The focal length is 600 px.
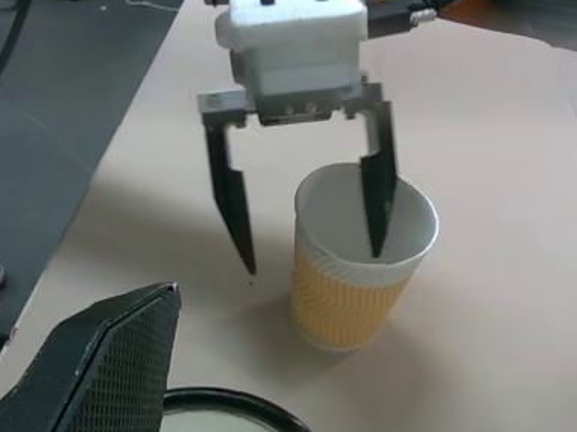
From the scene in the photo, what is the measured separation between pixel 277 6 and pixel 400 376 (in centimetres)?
20.4

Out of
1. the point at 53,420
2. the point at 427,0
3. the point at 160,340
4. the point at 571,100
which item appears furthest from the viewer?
the point at 571,100

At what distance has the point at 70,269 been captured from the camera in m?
0.346

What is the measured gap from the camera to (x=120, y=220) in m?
0.378

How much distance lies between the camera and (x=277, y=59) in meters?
0.225

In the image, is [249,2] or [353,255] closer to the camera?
[249,2]

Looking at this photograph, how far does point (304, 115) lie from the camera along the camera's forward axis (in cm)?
25.4

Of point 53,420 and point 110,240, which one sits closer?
point 53,420

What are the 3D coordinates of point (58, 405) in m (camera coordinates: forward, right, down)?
(0.065, -0.025, 0.020)

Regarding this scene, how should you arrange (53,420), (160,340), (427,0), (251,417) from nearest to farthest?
(53,420) → (160,340) → (251,417) → (427,0)

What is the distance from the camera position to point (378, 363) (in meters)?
0.327

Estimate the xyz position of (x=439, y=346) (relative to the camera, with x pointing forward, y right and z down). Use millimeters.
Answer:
(341, 88, 76)

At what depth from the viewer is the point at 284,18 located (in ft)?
0.708

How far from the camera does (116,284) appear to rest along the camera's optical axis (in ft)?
1.122

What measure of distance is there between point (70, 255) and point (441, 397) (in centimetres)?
22.4

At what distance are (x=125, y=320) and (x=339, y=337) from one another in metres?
0.249

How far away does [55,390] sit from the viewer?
0.220 feet

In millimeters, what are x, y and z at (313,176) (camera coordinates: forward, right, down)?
(296, 13, -19)

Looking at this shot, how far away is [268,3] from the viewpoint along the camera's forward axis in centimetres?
22.5

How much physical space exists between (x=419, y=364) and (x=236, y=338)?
0.104m

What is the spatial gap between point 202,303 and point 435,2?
0.198m

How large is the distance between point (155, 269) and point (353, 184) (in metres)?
0.127

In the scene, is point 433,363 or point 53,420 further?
point 433,363
